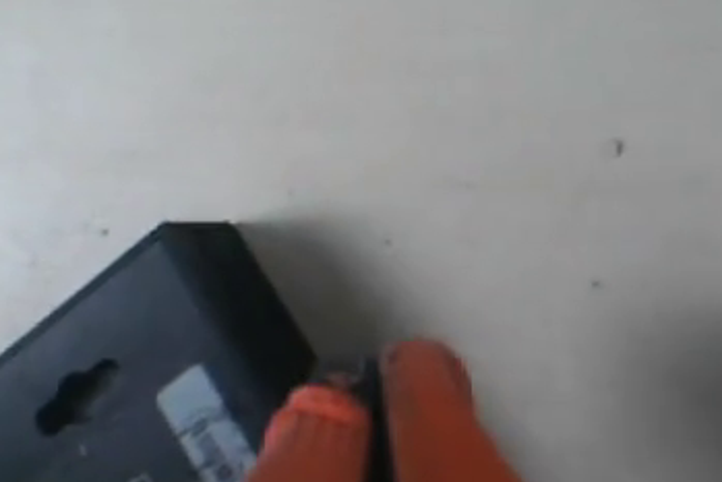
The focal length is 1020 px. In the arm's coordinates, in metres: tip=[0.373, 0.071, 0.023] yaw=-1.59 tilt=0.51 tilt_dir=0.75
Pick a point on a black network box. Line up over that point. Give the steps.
Black network box: at (114, 425)
Spot straight below the gripper: (473, 355)
Offset right in the picture ≈ -0.049 m
Offset up in the picture ≈ -0.010 m
Picture right, in the arm's axes = (cos(yaw), sin(yaw)) = (cos(-1.59), sin(-1.59)) = (-0.019, -1.000)
Picture up, in the arm's axes = (-sin(yaw), cos(yaw)) = (1.000, -0.019)
Move = offset right · picture right + offset up · picture up = -0.049 · (-0.019, -1.000) + (-0.010) · (1.000, -0.019) = (-0.009, 0.049) m
Goal = tip + move = (0.373, 0.071) + (-0.009, 0.049) = (0.364, 0.120) m
Length of the move = √((-0.009)² + 0.049²) = 0.050 m
Lined up already (within 0.02 m)? 0.050 ≥ 0.02, so no
